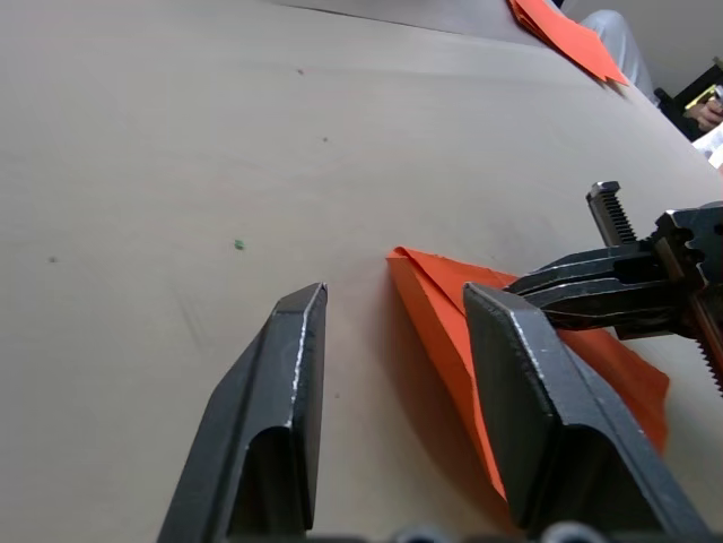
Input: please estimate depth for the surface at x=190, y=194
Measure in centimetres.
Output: About 15.9 centimetres.
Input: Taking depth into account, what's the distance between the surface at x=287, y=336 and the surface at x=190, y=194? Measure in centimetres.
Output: About 10.5 centimetres.
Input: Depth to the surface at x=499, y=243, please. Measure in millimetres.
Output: About 228 millimetres.
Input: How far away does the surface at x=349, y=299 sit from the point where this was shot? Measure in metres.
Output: About 0.166 metres.
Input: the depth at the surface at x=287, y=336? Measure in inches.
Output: About 2.9 inches.
